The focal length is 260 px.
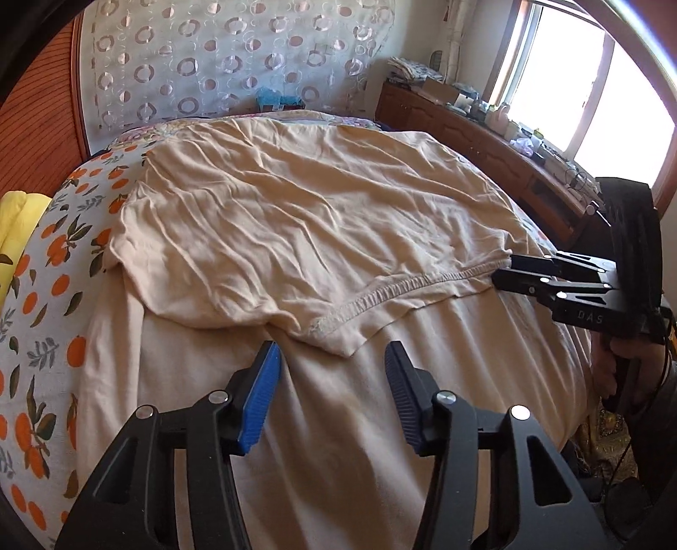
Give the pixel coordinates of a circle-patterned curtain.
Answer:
[220, 59]

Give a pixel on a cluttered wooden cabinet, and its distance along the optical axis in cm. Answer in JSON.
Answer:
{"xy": [478, 140], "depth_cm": 117.8}

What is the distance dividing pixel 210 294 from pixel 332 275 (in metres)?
0.08

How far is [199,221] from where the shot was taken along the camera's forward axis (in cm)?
16.4

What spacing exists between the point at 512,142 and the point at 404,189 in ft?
4.73

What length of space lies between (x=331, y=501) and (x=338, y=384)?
0.06m

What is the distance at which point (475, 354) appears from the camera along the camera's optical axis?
0.15 meters

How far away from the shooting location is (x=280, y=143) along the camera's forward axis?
255 mm

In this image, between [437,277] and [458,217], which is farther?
[458,217]

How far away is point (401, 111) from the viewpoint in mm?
1622

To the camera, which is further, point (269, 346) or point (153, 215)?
point (153, 215)

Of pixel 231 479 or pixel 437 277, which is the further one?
pixel 437 277

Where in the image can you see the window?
(593,72)

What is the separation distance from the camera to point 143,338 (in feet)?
0.36

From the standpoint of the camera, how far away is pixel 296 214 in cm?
19.3

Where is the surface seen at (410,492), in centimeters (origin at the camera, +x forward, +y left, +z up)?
(8.9, -3.7, -9.8)

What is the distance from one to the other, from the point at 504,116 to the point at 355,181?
5.583 feet

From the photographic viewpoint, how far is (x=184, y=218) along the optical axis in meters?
0.16

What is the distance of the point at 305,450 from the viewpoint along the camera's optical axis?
97 mm

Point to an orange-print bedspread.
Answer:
[47, 271]

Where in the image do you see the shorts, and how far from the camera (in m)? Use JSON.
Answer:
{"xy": [296, 220], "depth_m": 0.188}

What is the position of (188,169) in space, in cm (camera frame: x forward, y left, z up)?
(18.4, 12.4, 9.9)
